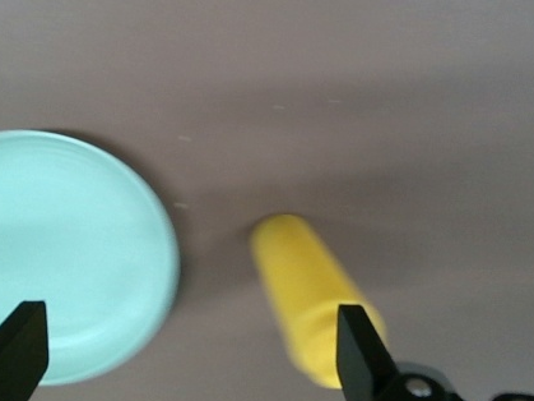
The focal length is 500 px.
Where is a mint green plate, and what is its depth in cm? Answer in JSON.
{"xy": [15, 216], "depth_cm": 36.6}
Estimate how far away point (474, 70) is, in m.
0.381
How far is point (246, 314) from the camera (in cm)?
40.7
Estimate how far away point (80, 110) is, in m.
0.360
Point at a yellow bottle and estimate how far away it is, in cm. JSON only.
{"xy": [305, 280], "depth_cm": 29.1}
